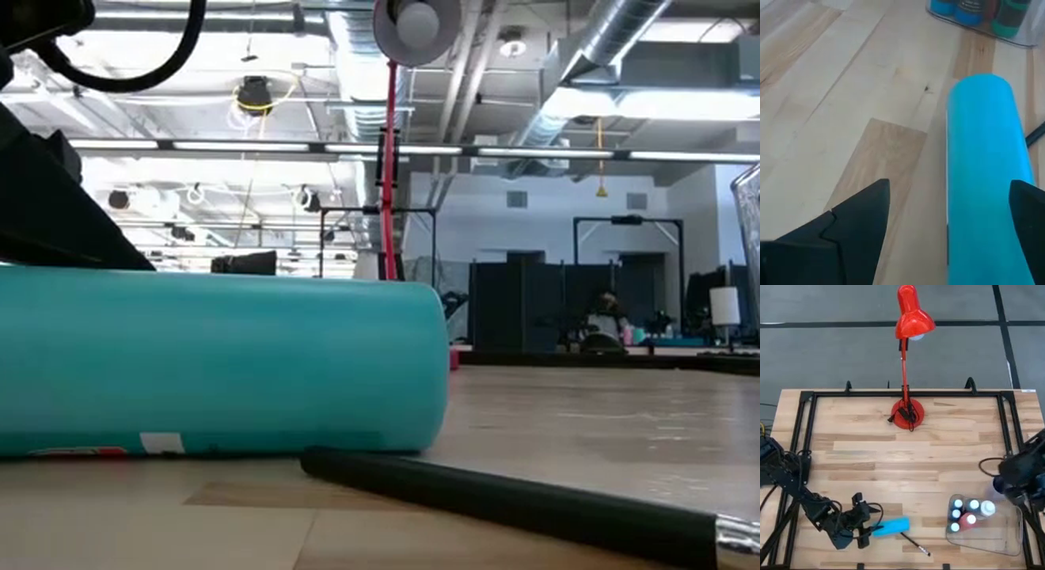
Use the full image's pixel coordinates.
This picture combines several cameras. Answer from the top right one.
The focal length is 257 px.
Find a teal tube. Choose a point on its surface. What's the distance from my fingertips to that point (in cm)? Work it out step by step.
Where the fingertips would meet: pixel (950, 189), depth ≈ 11.0 cm
Teal tube: pixel (985, 167), depth ≈ 13.3 cm
Forward = object depth - fingertip depth = 13.3 - 11.0 = 2.3 cm
Right of the fingertips ≈ 2.0 cm
Down from the fingertips ≈ -0.7 cm
Straight-line distance = √(forward² + right² + down²) = √(2.3² + 2.0² + (-0.7)²) = 3.1 cm
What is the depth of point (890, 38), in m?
0.273
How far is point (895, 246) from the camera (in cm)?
14.7
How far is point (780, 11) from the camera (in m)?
0.278
